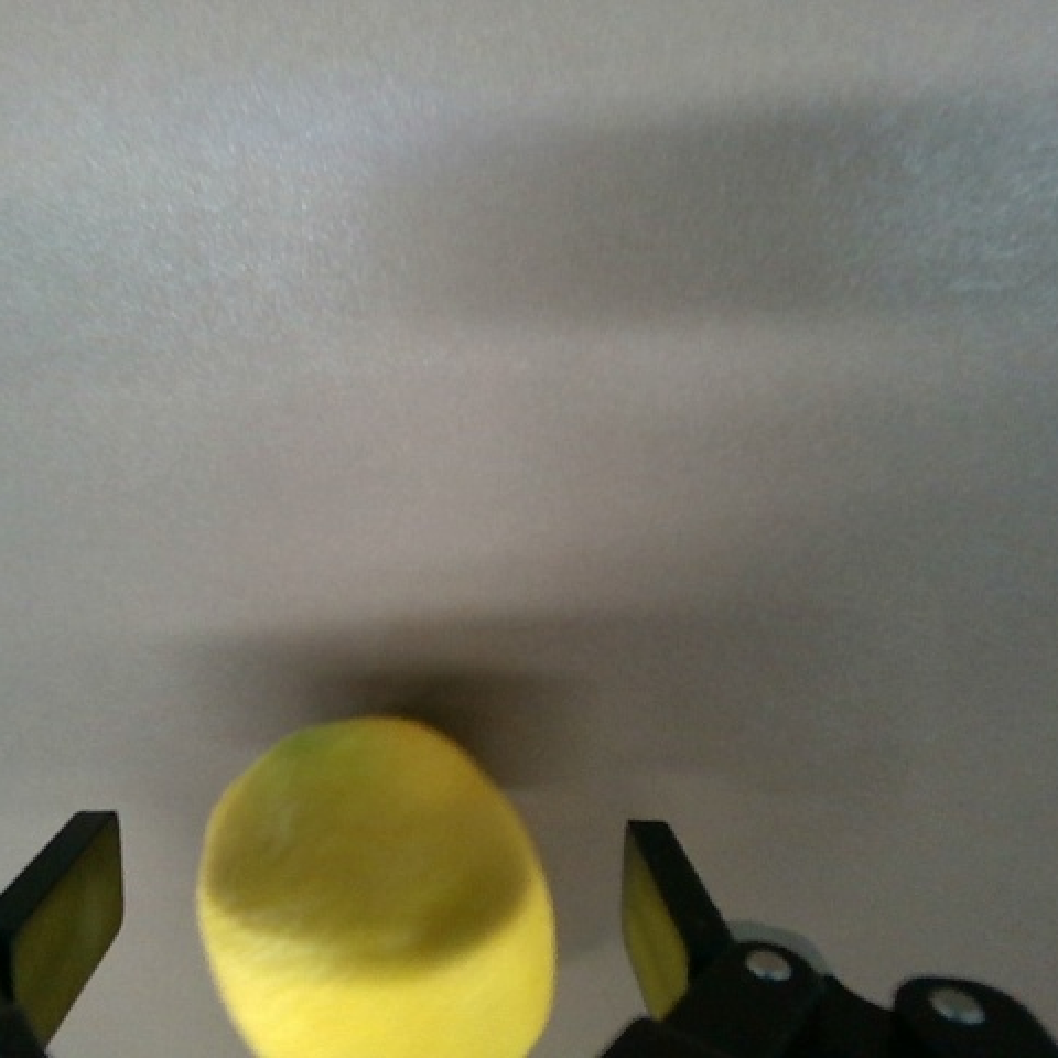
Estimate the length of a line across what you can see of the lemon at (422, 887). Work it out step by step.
Physical size: about 6.2 cm
Endpoints: (197, 887), (545, 887)
Size in pixels = 545 - 197 = 348 px
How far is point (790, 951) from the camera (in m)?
0.105
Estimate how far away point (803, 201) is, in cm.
14.6
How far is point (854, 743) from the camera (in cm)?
17.9
